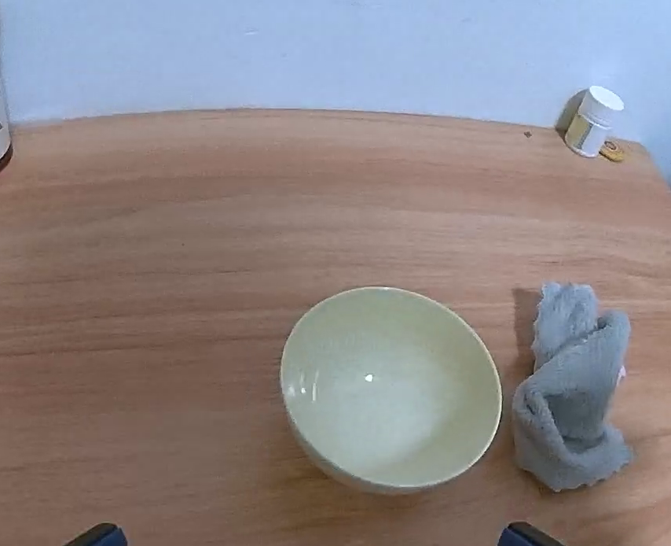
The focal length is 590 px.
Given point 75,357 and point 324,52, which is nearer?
point 75,357

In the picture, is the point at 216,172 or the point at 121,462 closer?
the point at 121,462

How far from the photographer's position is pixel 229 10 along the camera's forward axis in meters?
0.434

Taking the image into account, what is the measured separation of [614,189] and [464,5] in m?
0.229

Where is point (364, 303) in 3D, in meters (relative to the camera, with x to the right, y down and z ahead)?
(0.016, 0.016, 0.320)

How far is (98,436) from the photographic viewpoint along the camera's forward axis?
1.038ft

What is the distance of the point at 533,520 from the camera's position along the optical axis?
1.048 feet

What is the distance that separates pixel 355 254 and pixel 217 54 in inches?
8.16

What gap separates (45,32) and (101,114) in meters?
0.100

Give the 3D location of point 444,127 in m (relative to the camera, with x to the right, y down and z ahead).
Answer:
(0.103, -0.141, 0.545)

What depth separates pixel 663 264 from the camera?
48.2 cm

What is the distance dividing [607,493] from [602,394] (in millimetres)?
71

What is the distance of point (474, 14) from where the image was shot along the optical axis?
1.519 feet

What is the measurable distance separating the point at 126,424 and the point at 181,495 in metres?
0.056

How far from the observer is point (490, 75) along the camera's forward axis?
51.6 centimetres

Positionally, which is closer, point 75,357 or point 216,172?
point 75,357

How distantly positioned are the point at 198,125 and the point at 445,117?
0.761 ft

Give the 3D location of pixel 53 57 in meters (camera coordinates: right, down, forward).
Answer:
(-0.229, -0.189, 0.429)

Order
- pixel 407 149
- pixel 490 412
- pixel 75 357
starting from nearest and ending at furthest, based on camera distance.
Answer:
pixel 490 412, pixel 75 357, pixel 407 149

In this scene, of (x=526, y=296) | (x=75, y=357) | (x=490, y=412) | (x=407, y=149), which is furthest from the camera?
(x=407, y=149)

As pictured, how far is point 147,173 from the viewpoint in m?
0.450

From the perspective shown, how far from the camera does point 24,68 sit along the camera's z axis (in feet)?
1.402

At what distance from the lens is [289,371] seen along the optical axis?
0.985ft
